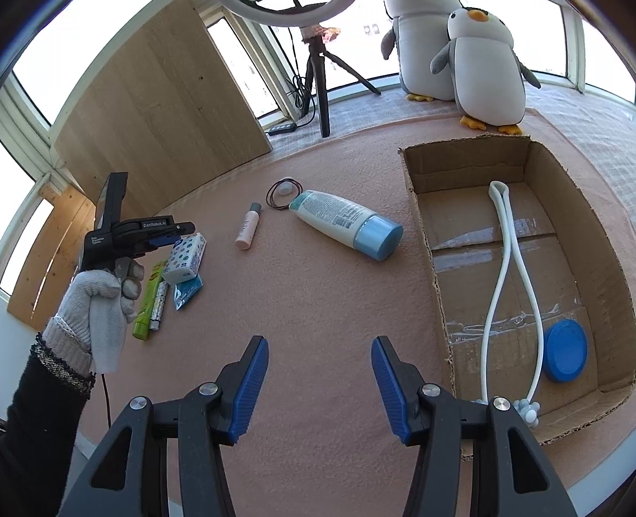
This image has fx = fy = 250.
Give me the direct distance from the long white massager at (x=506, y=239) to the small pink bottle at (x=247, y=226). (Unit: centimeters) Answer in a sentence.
It comes to 28.8cm.
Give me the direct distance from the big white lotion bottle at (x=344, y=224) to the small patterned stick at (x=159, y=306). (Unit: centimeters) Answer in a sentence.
It comes to 29.2cm.
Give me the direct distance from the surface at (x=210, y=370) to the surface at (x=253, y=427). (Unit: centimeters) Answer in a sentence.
It comes to 8.5cm.
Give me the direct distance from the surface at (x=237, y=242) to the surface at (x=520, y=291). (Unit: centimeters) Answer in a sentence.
It comes to 31.0cm.
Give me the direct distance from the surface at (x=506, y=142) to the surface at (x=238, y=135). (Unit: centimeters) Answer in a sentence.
It comes to 42.6cm.
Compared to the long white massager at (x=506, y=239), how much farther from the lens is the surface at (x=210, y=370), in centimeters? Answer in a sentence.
It's 7.3cm farther away.
